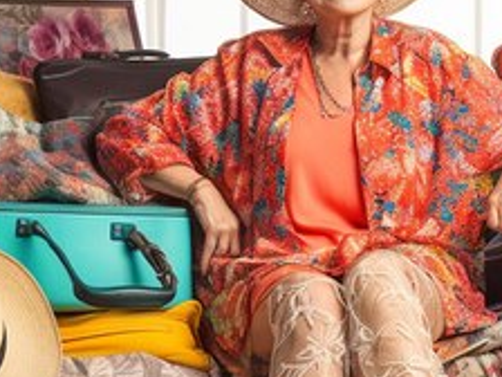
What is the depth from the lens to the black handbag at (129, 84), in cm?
353.5
